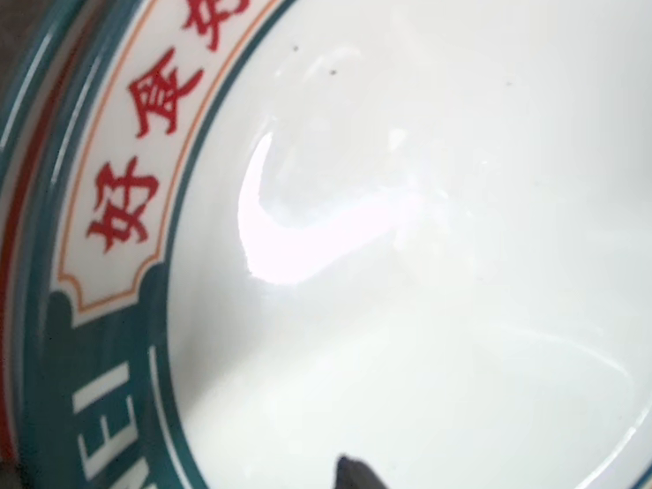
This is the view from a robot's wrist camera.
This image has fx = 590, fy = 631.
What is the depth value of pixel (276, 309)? It's roughly 122mm from the lens.
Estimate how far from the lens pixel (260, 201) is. About 113mm.
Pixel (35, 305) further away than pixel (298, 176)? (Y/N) N
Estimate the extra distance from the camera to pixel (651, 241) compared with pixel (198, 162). Approximately 66mm.
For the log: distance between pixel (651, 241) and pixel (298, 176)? Estimated: 95mm.
